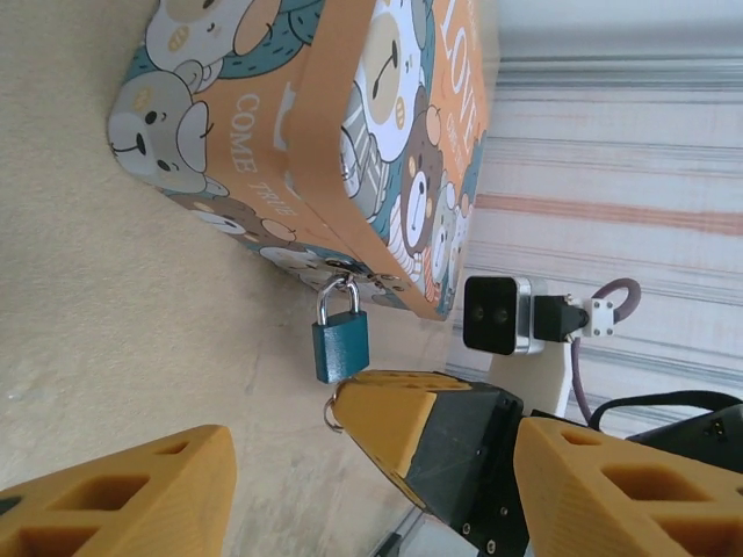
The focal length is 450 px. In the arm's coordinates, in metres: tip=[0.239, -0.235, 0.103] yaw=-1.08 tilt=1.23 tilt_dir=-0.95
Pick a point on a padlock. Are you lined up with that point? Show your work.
Padlock: pixel (341, 333)
Where the gripper would land, going straight down: (67, 363)
Error right in the image ≈ 0.079 m
Error up in the image ≈ -0.018 m (measured in the arm's xy plane; from this camera angle, the point appears above the landing spot)
Image right, in the arm's axes = (cos(yaw), sin(yaw)) = (cos(-1.08), sin(-1.08)) = (0.471, -0.882)
Image up, in the arm's axes = (-sin(yaw), cos(yaw)) = (0.882, 0.471)
Move = error right × image right + error up × image up = 0.079 × (0.471, -0.882) + (-0.018) × (0.882, 0.471) = (0.021, -0.078) m
Goal = tip + move = (0.239, -0.235) + (0.021, -0.078) = (0.260, -0.313) m
Length of the move = √(0.021² + (-0.078)²) = 0.081 m
Lined up (within 0.02 m)? 0.081 ≥ 0.02, so no
